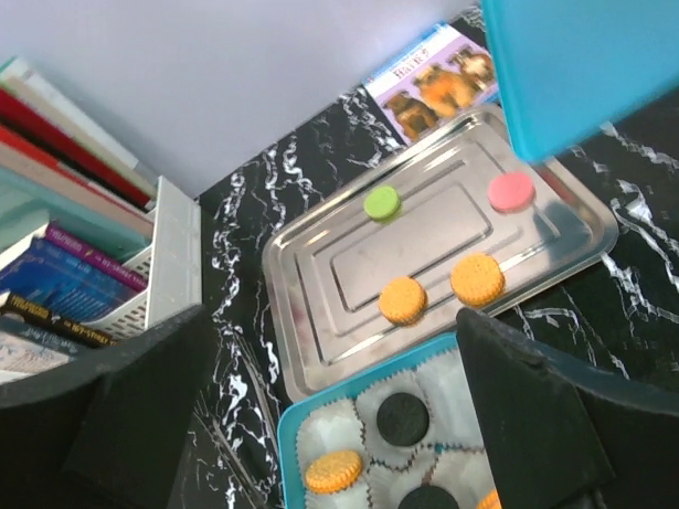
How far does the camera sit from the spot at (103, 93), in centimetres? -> The camera is 61.6 centimetres from the spot at (103, 93).
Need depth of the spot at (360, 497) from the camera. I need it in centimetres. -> The depth is 33.3 centimetres.
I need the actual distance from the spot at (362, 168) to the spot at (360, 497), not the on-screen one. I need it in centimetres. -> I get 39.9 centimetres.
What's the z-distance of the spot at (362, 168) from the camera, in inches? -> Maybe 23.1 inches.
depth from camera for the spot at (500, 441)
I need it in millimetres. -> About 112 millimetres from the camera.
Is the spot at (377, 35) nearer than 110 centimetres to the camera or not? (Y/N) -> Y
